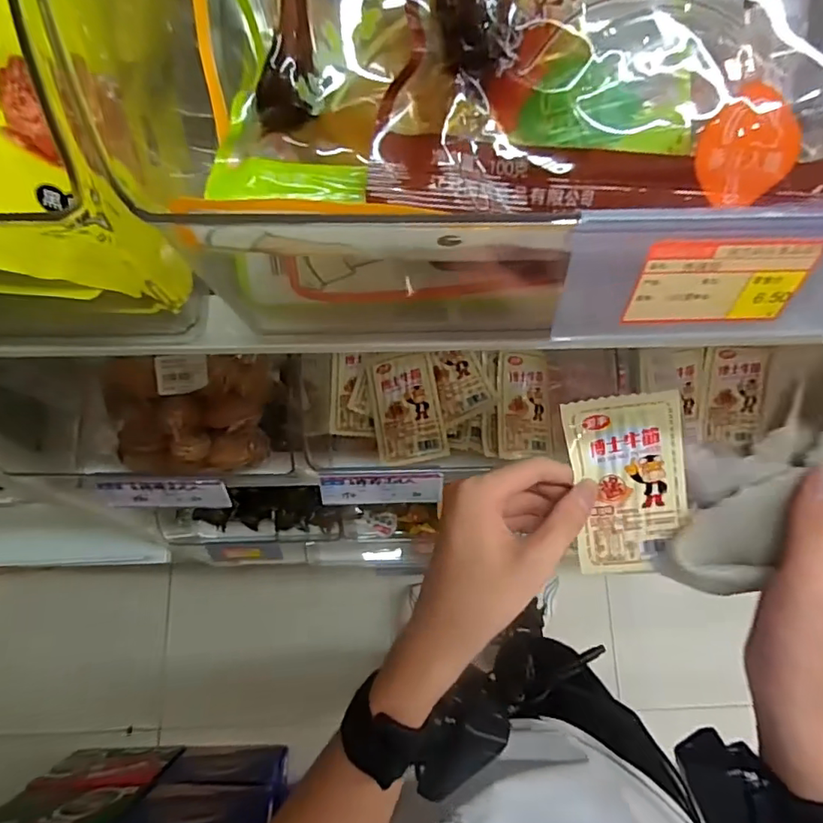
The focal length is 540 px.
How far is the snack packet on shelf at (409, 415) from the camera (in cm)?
53.0
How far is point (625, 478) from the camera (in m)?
0.337
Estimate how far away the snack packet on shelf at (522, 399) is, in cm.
54.5
